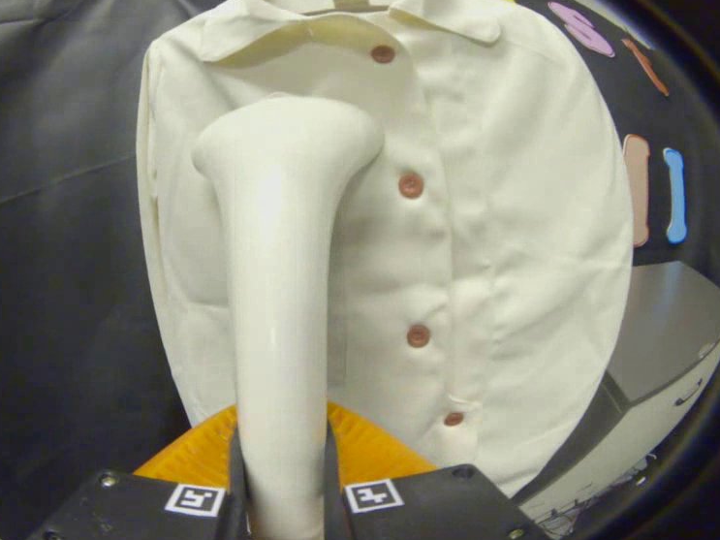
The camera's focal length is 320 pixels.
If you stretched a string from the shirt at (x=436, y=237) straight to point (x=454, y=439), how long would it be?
17.4 centimeters

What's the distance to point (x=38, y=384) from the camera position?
20.4 centimeters

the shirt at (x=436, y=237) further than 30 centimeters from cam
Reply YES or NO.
NO

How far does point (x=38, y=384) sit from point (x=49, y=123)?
39.1 centimeters

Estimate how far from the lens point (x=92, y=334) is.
28.3 centimeters

